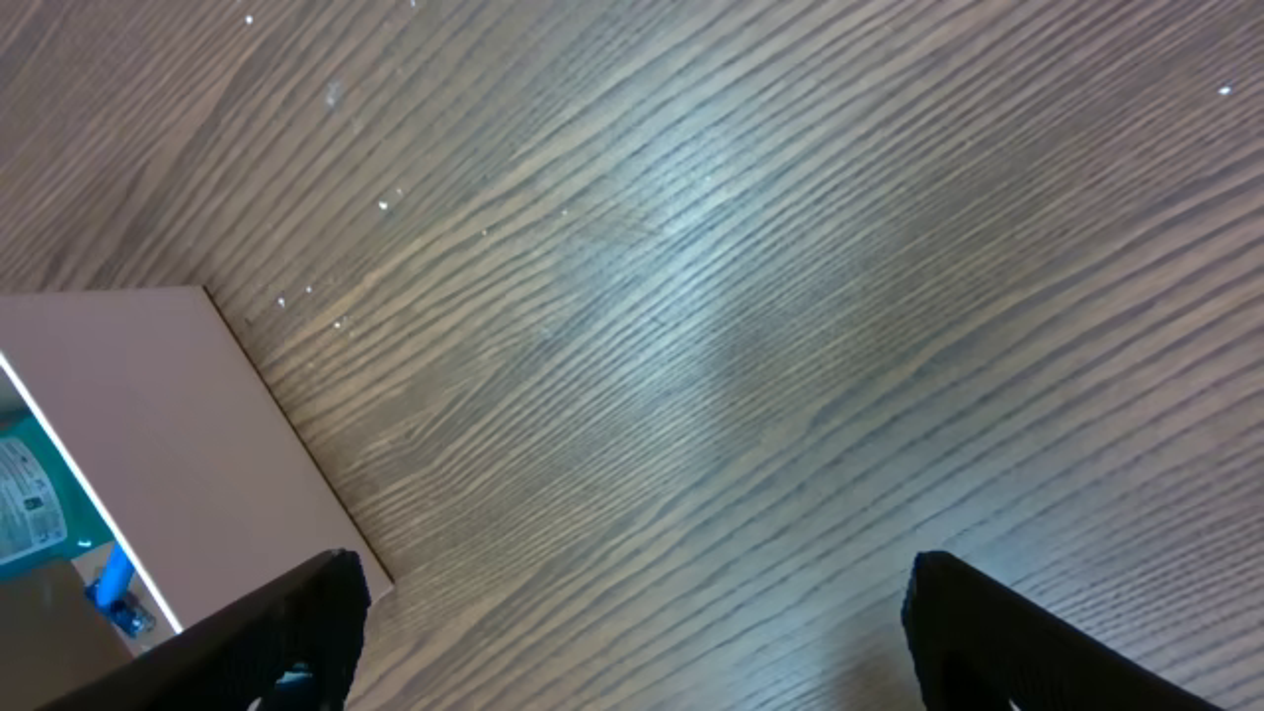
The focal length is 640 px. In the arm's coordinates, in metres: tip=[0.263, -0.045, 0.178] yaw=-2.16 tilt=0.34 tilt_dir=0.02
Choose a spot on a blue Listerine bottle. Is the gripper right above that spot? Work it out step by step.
Blue Listerine bottle: pixel (54, 526)
Spot straight below the gripper: (714, 369)
Offset right in the picture ≈ -0.315 m
Offset up in the picture ≈ -0.082 m
Picture right, in the arm's axes = (cos(yaw), sin(yaw)) = (cos(-2.16), sin(-2.16)) = (-0.556, -0.831)
Picture up, in the arm's axes = (-sin(yaw), cos(yaw)) = (0.831, -0.556)
Move = offset right × picture right + offset up × picture up = -0.315 × (-0.556, -0.831) + (-0.082) × (0.831, -0.556) = (0.107, 0.307) m
Goal = tip + move = (0.263, -0.045) + (0.107, 0.307) = (0.370, 0.262) m
Distance to move = √(0.107² + 0.307²) = 0.325 m
Lined up (within 0.02 m)? 0.325 ≥ 0.02, so no
